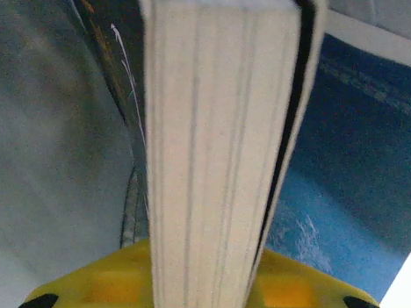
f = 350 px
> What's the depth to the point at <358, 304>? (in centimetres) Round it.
About 6 cm.
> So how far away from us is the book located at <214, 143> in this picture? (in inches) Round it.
2 in.
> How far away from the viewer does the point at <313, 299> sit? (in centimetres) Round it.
Its depth is about 7 cm.
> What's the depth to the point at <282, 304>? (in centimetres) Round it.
Depth: 8 cm.
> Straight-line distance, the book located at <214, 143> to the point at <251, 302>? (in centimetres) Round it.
Around 3 cm.
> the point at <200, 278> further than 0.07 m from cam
nope
